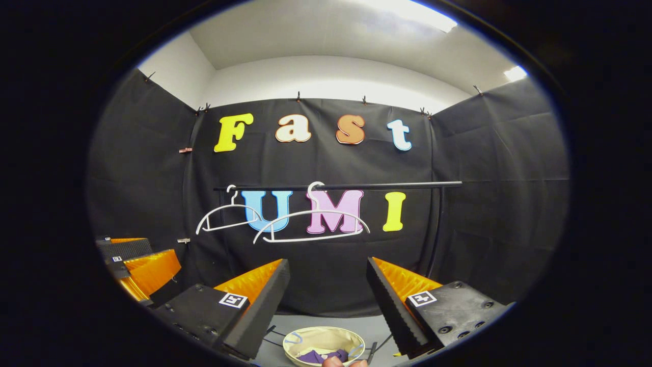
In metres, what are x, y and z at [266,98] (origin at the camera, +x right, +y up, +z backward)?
(-0.498, 0.825, -1.078)

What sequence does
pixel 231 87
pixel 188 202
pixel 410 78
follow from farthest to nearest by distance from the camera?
pixel 410 78
pixel 231 87
pixel 188 202

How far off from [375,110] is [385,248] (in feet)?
3.672

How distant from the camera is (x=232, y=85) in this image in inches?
40.72

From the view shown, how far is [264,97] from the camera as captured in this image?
107.7cm

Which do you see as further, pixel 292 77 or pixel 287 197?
pixel 292 77

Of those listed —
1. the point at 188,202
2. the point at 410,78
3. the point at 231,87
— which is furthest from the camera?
the point at 410,78

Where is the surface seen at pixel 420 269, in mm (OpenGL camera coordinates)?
(761, -755, -1006)

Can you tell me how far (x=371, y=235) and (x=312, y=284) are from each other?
0.547 metres

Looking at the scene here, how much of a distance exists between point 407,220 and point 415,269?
1.702 feet

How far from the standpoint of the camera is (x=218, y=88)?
3.234 ft

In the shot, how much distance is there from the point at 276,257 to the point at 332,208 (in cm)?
49.8

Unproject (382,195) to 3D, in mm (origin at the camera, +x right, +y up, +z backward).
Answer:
(360, -60, -1013)

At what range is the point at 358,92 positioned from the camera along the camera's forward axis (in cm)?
124.9

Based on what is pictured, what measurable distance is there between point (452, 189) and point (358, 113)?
0.903m

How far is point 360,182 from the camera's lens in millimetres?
1002

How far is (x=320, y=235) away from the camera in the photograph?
0.925 m

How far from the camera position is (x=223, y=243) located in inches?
33.15

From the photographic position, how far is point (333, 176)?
3.231 feet

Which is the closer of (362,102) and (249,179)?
(249,179)

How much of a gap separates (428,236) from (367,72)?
73.92 inches

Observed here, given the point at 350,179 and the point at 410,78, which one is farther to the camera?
the point at 410,78

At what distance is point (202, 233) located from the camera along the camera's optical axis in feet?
2.608
